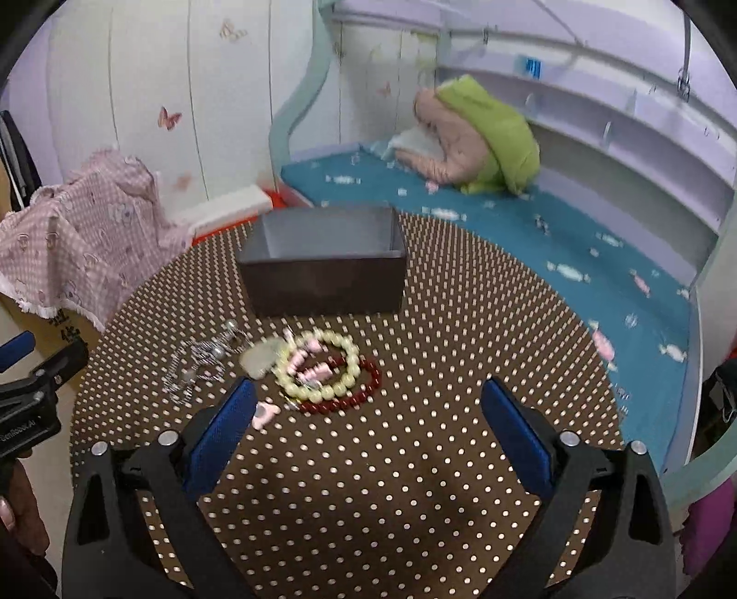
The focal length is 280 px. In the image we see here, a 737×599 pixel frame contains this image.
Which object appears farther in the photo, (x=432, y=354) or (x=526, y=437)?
(x=432, y=354)

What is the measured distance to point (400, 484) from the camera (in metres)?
0.158

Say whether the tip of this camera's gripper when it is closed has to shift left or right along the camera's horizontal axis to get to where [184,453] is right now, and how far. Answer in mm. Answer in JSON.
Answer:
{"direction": "left", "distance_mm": 51}

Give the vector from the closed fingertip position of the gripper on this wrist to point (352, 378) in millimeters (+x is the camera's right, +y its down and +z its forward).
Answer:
(-13, 22, 77)

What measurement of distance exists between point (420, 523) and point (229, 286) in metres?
0.295

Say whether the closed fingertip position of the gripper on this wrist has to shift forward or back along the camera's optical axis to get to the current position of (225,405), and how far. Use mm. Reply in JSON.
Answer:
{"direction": "back", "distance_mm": 48}

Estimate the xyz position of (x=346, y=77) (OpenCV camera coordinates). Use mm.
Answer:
(-119, -1241, 1226)

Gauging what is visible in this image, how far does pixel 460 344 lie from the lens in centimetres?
24.3

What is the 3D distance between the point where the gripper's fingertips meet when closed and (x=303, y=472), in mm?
98

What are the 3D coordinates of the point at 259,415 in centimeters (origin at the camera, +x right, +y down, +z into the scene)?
(-8.0, 8.6, 18.7)

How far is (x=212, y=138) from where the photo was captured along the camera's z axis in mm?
1075

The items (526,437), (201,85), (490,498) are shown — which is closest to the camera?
(526,437)

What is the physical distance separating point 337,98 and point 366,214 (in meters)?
1.446

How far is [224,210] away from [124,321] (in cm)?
105.1

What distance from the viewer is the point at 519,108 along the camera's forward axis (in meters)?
1.153

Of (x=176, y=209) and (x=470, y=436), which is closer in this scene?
(x=470, y=436)

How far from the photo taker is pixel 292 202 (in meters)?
1.299

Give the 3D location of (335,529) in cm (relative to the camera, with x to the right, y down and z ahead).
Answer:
(-2.0, 14.4, 13.5)

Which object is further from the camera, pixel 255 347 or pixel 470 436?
pixel 255 347

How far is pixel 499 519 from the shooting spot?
132 mm

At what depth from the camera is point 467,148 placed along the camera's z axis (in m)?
1.058

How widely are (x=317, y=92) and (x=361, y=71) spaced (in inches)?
12.09

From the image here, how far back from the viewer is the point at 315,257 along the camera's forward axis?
0.725ft

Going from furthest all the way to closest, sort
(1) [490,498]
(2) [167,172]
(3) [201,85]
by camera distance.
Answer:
(2) [167,172]
(3) [201,85]
(1) [490,498]

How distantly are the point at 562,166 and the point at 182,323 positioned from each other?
5.596 feet

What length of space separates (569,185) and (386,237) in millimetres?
1475

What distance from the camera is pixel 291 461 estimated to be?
168 mm
